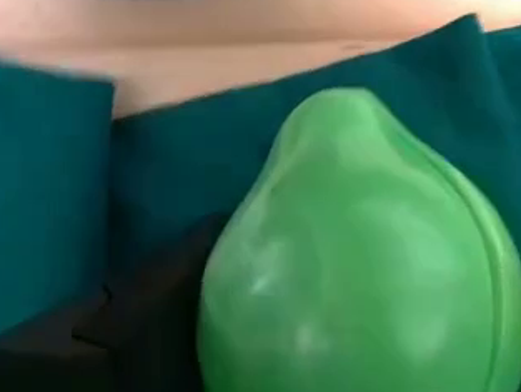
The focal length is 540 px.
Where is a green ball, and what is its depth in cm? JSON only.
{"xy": [363, 292], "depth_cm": 6.9}
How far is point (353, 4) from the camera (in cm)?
12.5
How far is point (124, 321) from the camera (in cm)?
6.3
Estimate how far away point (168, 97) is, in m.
0.12
